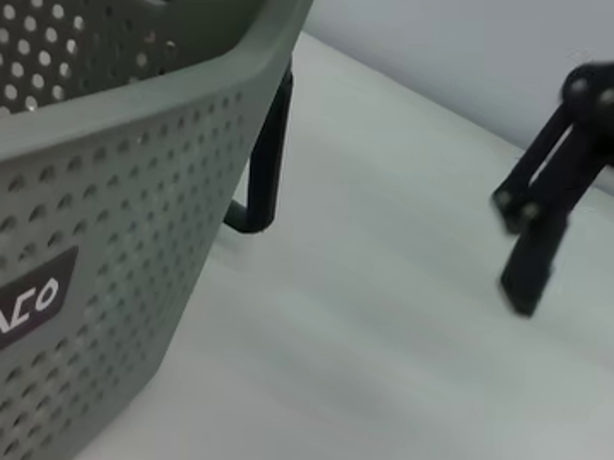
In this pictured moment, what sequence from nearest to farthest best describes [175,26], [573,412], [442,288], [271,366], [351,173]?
[175,26]
[271,366]
[573,412]
[442,288]
[351,173]

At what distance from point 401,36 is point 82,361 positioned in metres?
0.688

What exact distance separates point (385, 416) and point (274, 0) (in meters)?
0.221

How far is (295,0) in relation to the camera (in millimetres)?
304

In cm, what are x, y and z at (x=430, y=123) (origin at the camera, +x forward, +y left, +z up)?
(87.4, -10.3, 8.9)

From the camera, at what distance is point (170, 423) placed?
403 mm

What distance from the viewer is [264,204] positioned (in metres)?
0.523

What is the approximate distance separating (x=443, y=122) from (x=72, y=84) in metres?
0.506

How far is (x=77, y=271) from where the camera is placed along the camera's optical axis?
27.1 cm

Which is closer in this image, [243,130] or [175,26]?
[243,130]

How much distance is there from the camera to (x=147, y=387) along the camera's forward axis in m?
0.417

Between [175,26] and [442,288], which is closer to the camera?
[175,26]

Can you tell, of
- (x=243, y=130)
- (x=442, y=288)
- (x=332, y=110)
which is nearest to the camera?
(x=243, y=130)

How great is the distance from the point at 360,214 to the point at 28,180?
1.425 ft

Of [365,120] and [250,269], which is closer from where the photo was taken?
[250,269]

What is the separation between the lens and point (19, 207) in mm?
228

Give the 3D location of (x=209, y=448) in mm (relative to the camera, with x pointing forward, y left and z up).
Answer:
(398, 37, -84)

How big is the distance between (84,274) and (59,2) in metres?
0.183

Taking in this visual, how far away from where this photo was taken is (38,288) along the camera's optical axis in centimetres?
25.4

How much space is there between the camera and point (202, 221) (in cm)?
35.5

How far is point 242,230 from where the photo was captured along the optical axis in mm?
524

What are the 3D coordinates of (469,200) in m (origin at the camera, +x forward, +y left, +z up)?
(0.748, -0.117, 0.021)

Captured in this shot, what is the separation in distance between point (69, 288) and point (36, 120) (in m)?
0.069
